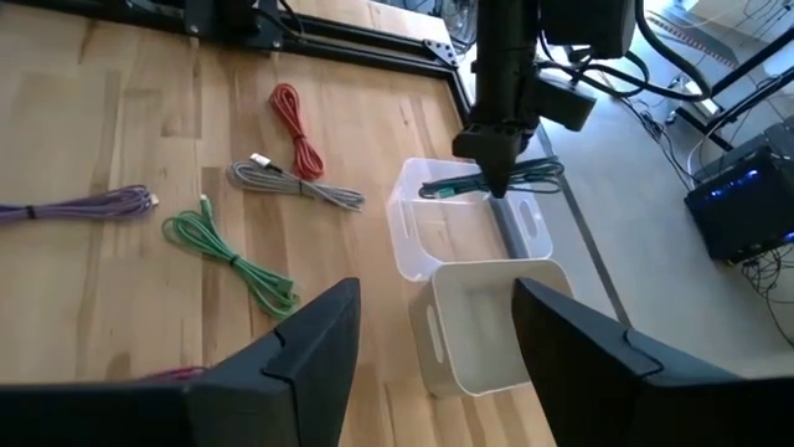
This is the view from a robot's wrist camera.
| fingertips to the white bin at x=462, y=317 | right 61mm / down 235mm / forward 342mm |
